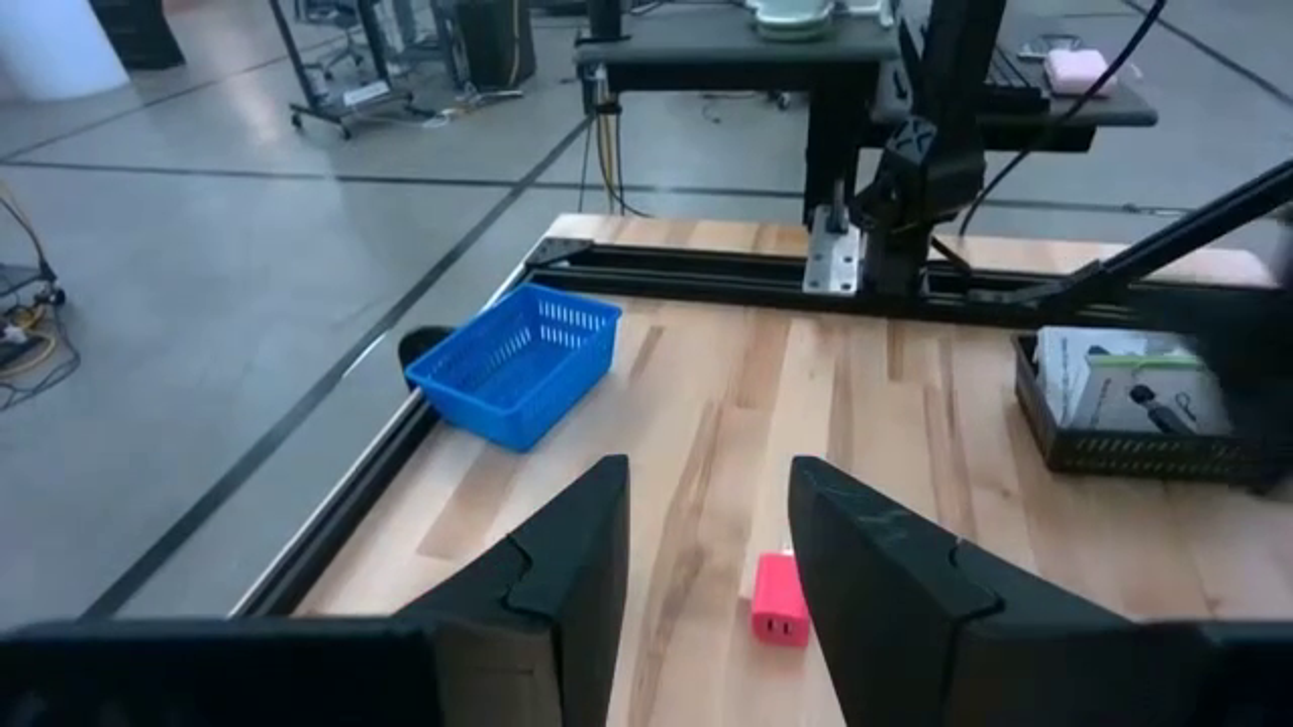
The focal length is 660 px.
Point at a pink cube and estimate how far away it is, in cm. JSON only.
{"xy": [778, 608], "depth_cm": 35.4}
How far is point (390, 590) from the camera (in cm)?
42.1
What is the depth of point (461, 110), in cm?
395.7
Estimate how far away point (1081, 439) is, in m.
0.432
